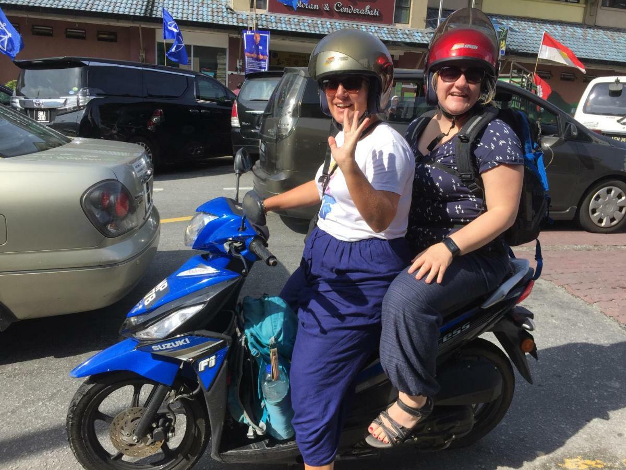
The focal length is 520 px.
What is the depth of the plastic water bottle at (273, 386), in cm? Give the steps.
Endpoints: (279, 366), (279, 402)
Physical size ≈ 13.8 cm
Size in the image = 402 - 366 = 36 px
Distance = focal length * physical size / size in the image = 520 * 13.8 / 36 = 199.3 cm
